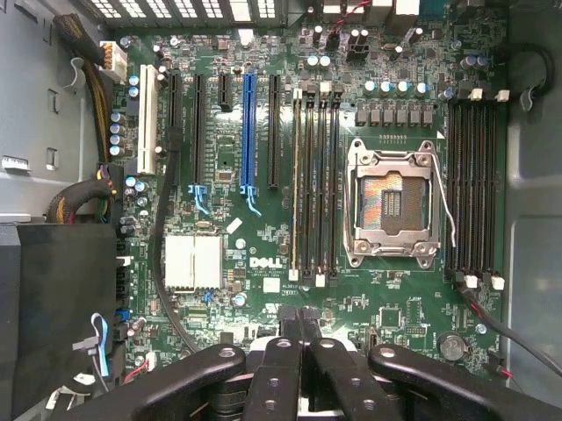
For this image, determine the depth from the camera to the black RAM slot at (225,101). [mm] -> about 277mm
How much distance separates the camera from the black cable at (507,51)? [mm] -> about 273mm
